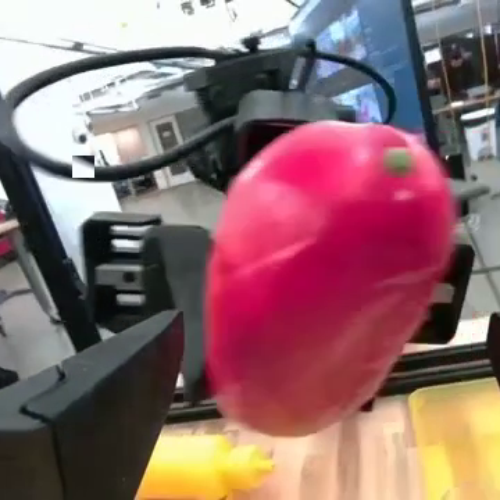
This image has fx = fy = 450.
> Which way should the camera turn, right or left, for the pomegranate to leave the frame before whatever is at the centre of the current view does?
left
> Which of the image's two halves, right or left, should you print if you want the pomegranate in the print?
right
